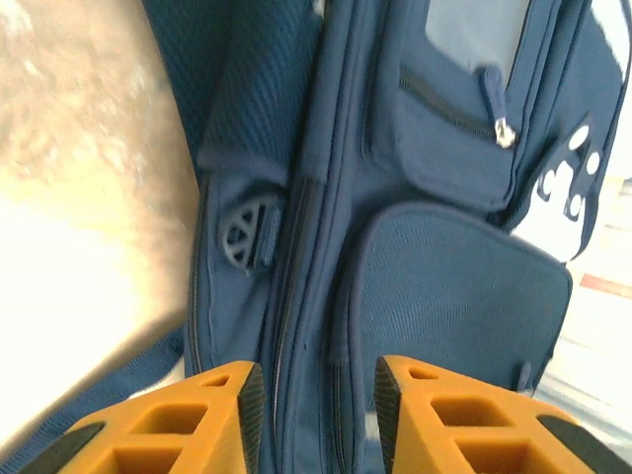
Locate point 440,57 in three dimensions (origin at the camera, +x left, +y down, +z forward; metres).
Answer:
(-0.057, -0.078, 0.169)

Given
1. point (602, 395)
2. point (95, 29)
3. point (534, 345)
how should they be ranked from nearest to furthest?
point (95, 29)
point (534, 345)
point (602, 395)

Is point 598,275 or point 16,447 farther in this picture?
point 598,275

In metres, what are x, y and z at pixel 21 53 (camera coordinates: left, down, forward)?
(0.099, -0.062, 0.130)

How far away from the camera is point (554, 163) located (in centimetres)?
24.0

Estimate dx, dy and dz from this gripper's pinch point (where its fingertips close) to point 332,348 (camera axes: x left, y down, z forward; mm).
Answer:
(-7, 12, 63)

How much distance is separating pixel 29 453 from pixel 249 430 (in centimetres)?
14.2

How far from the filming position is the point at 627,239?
0.705m

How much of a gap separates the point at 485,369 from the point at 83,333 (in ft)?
0.763

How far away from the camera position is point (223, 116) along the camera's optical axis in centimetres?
13.1

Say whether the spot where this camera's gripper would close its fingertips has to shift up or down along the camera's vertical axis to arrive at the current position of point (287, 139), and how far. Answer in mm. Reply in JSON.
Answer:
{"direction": "up", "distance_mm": 70}

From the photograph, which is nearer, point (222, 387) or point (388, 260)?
point (222, 387)

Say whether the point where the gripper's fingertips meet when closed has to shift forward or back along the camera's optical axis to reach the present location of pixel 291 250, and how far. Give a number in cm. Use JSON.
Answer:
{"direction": "forward", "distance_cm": 5.9}

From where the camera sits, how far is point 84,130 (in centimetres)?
14.7

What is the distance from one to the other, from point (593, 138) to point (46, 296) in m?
0.351

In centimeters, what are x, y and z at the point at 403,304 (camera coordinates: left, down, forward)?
(-4.3, 3.3, 18.0)

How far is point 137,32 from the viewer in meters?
0.150

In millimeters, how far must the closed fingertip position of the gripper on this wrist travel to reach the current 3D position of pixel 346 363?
64

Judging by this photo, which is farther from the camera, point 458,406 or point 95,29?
point 95,29

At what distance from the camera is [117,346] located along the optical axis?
6.91 inches

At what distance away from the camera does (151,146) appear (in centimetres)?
16.4

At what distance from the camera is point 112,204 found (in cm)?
16.0

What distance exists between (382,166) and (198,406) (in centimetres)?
12.1

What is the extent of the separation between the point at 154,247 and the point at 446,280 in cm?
14.4

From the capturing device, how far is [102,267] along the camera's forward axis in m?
0.163

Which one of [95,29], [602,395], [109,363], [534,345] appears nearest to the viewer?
[95,29]

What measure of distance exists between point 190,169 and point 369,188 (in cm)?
8.3
